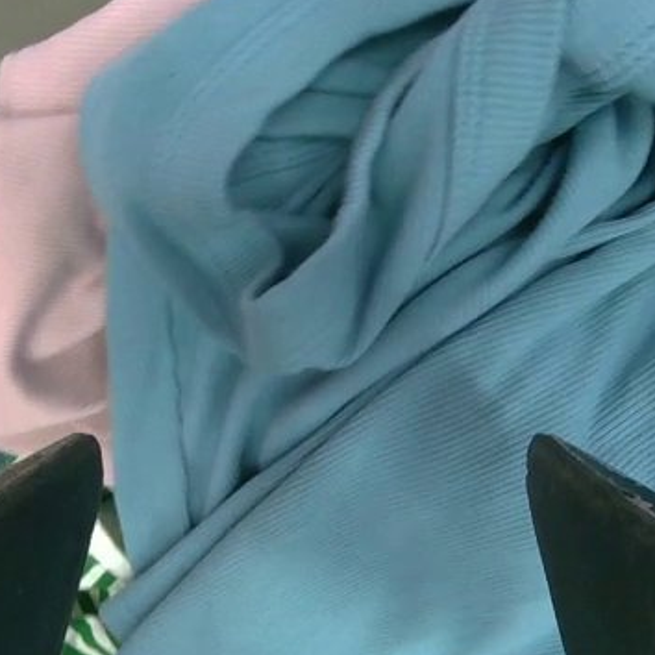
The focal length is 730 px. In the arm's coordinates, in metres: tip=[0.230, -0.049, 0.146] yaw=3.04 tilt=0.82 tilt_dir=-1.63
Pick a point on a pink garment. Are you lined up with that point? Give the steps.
Pink garment: at (17, 271)
Going straight down, the gripper lands at: (320, 420)
Error right in the picture ≈ -0.079 m
Error up in the picture ≈ 0.038 m
Picture right, in the arm's axes = (cos(yaw), sin(yaw)) = (cos(3.04), sin(3.04)) = (-0.995, 0.101)
Picture up, in the arm's axes = (-sin(yaw), cos(yaw)) = (-0.101, -0.995)
Move = error right · picture right + error up · picture up = -0.079 · (-0.995, 0.101) + 0.038 · (-0.101, -0.995) = (0.075, -0.046) m
New position = tip + move = (0.230, -0.049) + (0.075, -0.046) = (0.305, -0.095) m
Distance to move = √(0.075² + (-0.046)²) = 0.088 m
Lined up (within 0.02 m)? 0.088 ≥ 0.02, so no
